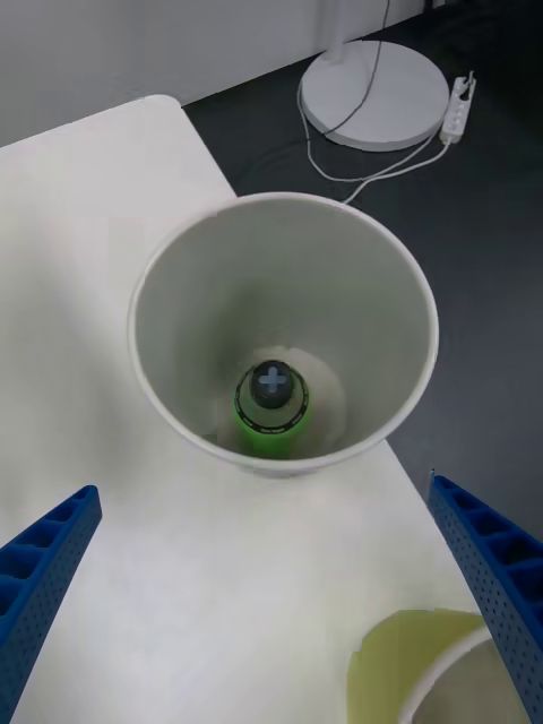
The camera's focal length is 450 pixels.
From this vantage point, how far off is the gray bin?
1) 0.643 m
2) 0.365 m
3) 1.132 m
2)
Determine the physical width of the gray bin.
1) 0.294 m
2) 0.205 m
2)
